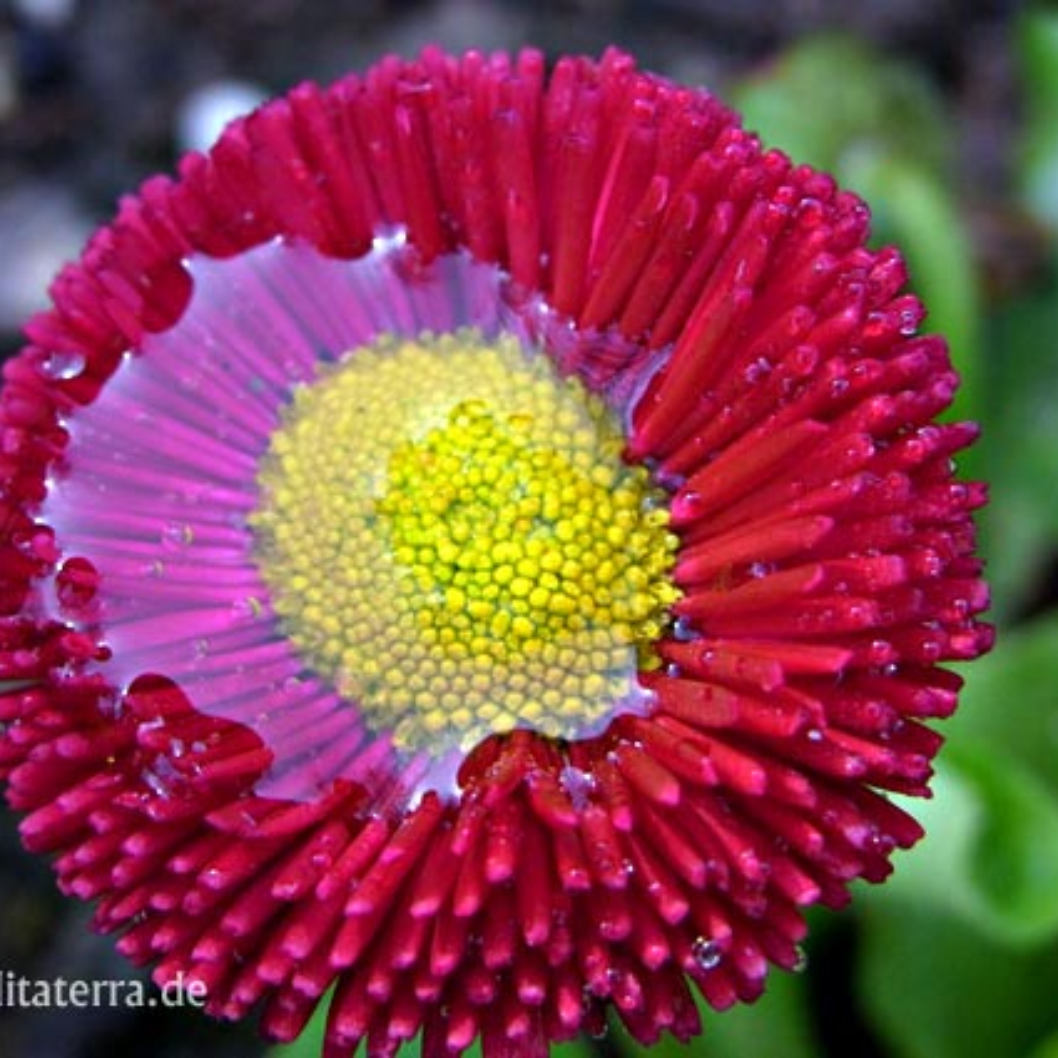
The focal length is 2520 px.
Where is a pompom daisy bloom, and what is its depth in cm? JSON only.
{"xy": [469, 561], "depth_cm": 9.5}
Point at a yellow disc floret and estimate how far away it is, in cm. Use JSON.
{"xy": [461, 541], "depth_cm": 9.5}
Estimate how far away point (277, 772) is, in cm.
9.3
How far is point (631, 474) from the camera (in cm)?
9.6
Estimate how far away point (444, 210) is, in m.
0.099
